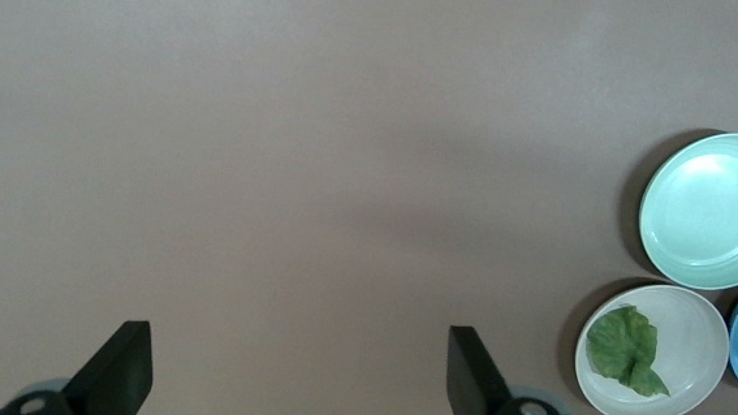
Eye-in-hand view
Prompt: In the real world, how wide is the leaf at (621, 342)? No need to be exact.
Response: Around 0.08 m across.

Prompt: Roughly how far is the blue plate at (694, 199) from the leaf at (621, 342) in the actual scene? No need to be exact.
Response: About 0.20 m apart.

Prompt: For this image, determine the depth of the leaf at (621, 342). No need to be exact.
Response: Depth: 0.65 m.

